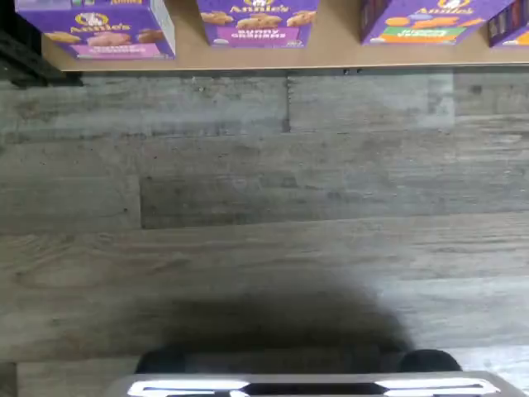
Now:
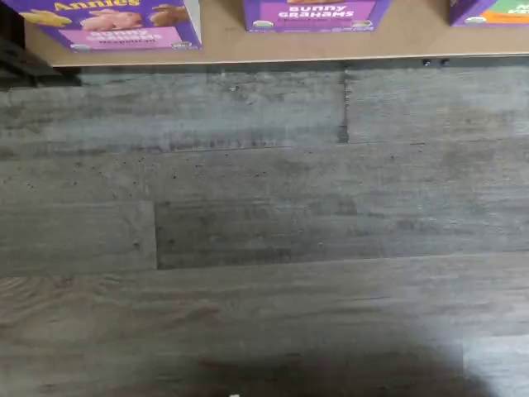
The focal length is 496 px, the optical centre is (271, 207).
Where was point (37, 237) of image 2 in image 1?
[47, 204]
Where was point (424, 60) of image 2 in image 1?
[344, 70]
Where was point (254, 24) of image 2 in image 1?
[214, 41]
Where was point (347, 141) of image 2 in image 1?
[289, 131]
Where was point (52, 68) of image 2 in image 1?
[61, 72]
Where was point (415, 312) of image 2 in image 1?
[340, 262]
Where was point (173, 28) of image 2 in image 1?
[154, 44]
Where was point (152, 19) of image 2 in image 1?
[138, 38]
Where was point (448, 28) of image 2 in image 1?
[360, 46]
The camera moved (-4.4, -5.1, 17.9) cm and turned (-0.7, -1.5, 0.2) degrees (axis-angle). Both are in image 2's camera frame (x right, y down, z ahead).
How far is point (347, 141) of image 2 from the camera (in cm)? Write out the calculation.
Same point in image 1: (289, 131)
Lens distortion: small
Without the rotation = (289, 131) rotated by (0.7, 1.5, -0.2) degrees = (302, 125)
Parallax in x = 302 - 347 = -45 px
Pixels from centre = 302 - 271 = 31 px
Depth = (focal length * move right - pixels from centre * move ahead) / parallax = (496 * (-4.4) - 31 * 17.9) / (-45) = (-2182.4 - 554.9) / (-45) = -2737.3 / (-45) = 60.8 cm
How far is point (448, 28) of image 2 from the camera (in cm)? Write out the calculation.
Same point in image 1: (360, 46)
Lens distortion: small
Without the rotation = (360, 46) rotated by (0.7, 1.5, -0.2) degrees = (373, 38)
Parallax in x = 373 - 448 = -75 px
Pixels from centre = 373 - 271 = 102 px
Depth = (focal length * move right - pixels from centre * move ahead) / parallax = (496 * (-4.4) - 102 * 17.9) / (-75) = (-2182.4 - 1825.8) / (-75) = -4008.2 / (-75) = 53.4 cm
